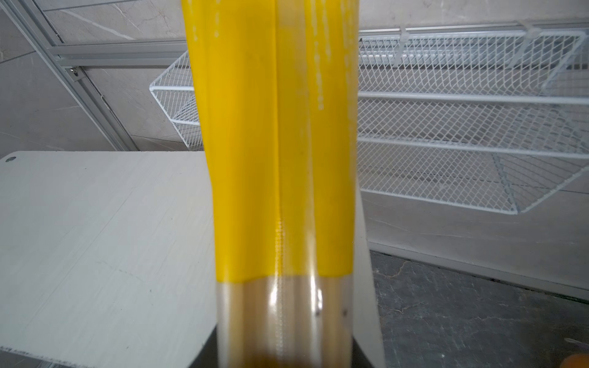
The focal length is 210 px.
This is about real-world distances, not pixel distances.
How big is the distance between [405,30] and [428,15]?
0.023 m

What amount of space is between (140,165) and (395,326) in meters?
0.509

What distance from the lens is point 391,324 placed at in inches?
16.02

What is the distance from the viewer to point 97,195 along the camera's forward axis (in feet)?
0.729

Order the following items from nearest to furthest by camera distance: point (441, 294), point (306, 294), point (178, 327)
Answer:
1. point (306, 294)
2. point (178, 327)
3. point (441, 294)

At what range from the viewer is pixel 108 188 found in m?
0.227

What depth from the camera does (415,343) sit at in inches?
15.16

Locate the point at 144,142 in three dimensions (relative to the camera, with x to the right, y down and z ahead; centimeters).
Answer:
(-35.2, -9.9, 53.1)

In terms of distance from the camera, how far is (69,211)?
21.2 cm

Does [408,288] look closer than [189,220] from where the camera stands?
No

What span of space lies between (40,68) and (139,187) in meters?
0.417

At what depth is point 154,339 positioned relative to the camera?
12.9cm

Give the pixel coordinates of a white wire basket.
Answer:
[446,127]

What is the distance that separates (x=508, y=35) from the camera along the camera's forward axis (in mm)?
191

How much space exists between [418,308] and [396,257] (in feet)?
0.341

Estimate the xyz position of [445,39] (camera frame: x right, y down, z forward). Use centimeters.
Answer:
(16.5, -13.6, 20.8)

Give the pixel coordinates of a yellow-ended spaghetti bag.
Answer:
(280, 159)

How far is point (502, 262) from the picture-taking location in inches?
17.41
